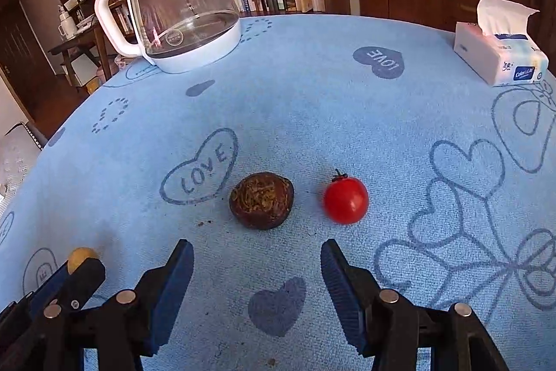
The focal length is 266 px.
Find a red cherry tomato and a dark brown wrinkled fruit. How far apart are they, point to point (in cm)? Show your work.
Red cherry tomato: pixel (345, 199), depth ≈ 15.0 cm
Dark brown wrinkled fruit: pixel (262, 199), depth ≈ 16.2 cm
Gap across the image ≈ 4.9 cm
Depth gap = 16.2 − 15.0 = 1.2 cm
Straight-line distance = √(gap across the image² + depth gap²) = √(4.9² + 1.2²) = 5.0 cm
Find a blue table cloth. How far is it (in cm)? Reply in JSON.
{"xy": [300, 102], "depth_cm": 24.0}
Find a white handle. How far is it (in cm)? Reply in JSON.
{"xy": [105, 16], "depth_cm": 29.6}
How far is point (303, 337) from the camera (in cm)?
12.5
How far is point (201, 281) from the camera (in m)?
0.159
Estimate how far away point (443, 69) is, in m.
0.232
